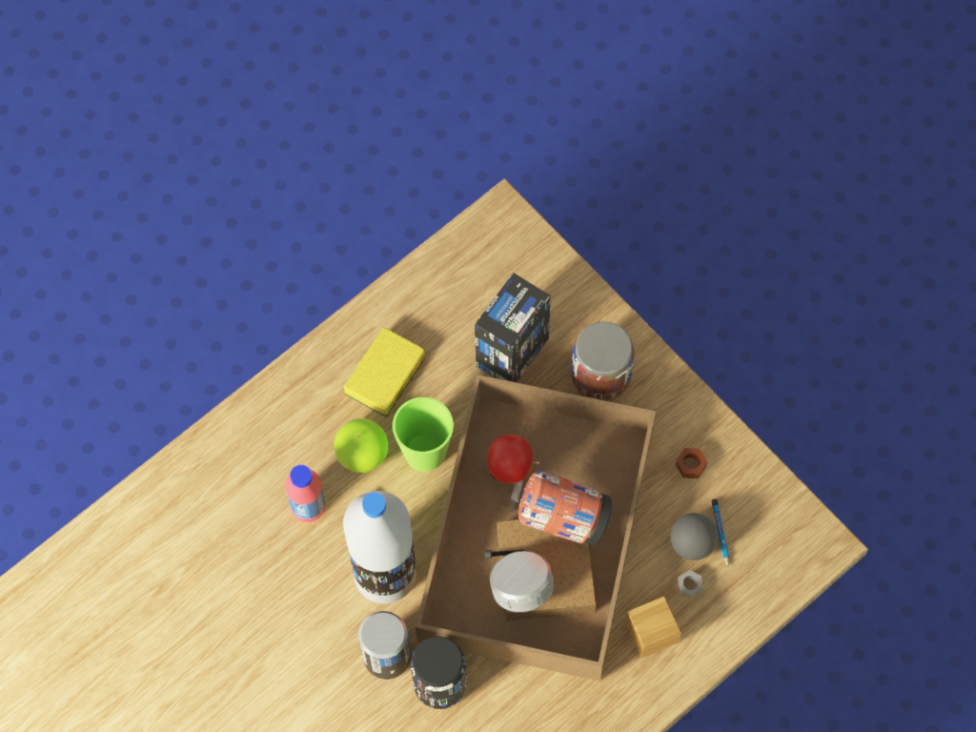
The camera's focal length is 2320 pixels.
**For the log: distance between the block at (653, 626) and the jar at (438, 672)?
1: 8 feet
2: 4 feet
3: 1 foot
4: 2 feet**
3

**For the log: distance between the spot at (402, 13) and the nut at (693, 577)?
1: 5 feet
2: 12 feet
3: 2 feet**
1

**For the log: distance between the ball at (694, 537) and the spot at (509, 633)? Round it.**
1 foot.

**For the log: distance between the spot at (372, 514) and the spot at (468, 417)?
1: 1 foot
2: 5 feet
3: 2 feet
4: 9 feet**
1

